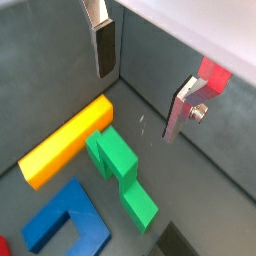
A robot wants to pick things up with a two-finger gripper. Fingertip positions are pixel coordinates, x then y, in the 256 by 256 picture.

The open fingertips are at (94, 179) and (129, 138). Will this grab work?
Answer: Yes

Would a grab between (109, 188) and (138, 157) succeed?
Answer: Yes

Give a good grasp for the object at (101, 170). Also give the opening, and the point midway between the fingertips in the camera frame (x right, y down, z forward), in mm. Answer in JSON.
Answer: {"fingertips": [[96, 181], [136, 145]], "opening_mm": 78, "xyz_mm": [-12, 41, 252]}

